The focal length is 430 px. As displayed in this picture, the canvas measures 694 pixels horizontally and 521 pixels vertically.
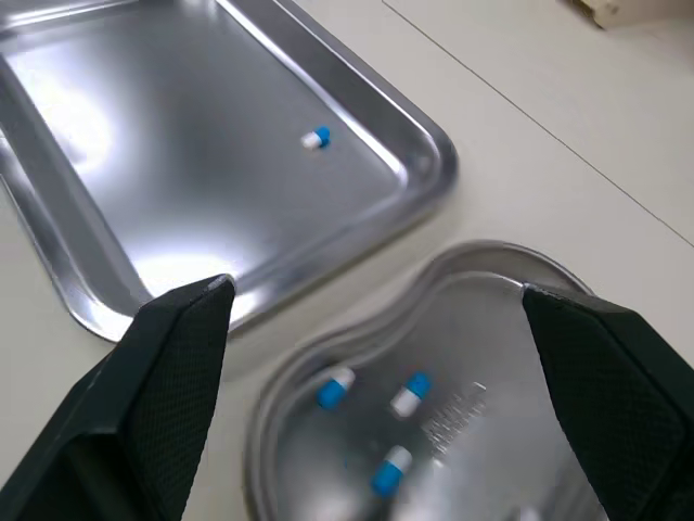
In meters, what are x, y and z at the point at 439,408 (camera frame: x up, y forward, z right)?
(-0.063, 0.182, 0.039)

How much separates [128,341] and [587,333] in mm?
79

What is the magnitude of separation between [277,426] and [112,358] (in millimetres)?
113

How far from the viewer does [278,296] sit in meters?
0.175

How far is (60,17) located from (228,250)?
229mm

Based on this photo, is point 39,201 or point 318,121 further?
point 318,121

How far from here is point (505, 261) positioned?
8.15 inches

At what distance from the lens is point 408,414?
0.587 ft

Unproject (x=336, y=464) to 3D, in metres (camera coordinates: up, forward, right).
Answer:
(-0.078, 0.164, -0.005)

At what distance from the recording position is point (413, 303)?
0.202 metres

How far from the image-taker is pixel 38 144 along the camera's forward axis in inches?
9.02

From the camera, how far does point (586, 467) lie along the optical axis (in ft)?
0.252

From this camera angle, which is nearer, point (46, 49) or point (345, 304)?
point (345, 304)

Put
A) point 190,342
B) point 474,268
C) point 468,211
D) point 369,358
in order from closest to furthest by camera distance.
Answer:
point 190,342, point 369,358, point 474,268, point 468,211

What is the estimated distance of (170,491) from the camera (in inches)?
2.62

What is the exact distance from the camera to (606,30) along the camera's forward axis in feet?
1.247

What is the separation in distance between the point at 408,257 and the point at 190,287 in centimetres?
14.5

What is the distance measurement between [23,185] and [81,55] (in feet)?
0.428

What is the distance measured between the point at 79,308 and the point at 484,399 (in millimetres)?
173

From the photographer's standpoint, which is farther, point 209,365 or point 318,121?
point 318,121

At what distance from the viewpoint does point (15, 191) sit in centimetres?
18.8

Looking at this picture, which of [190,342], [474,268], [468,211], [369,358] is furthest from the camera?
[468,211]

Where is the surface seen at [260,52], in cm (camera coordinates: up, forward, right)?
(15.0, 29.8, -6.3)
